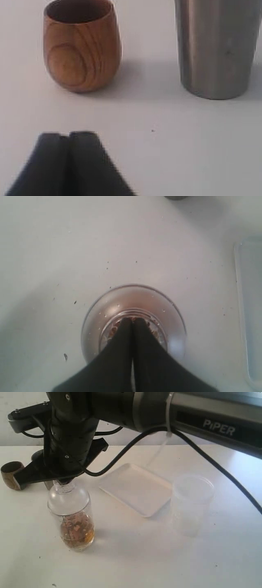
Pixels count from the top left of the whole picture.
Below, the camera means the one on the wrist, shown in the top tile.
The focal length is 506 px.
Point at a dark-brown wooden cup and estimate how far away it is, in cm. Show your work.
Position in the image: (81, 42)
Opposite edges: (43, 44), (120, 44)
Apparent size = 120 - 43 = 77 px
Real size: about 7.0 cm
Depth = focal length * real size / apparent size = 506 * 7.0 / 77 = 46.0 cm
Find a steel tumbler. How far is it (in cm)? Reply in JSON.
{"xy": [222, 20], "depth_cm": 40.8}
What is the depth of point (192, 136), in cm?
41.8
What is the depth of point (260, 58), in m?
0.522
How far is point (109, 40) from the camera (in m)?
0.455
